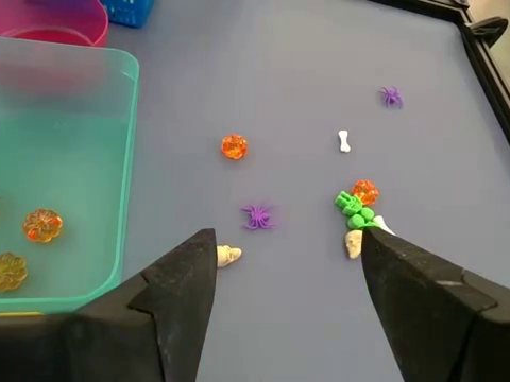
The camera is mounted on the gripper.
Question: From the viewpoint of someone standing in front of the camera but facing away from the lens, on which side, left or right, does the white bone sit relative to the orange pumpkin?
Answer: right

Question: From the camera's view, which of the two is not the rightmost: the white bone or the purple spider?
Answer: the purple spider

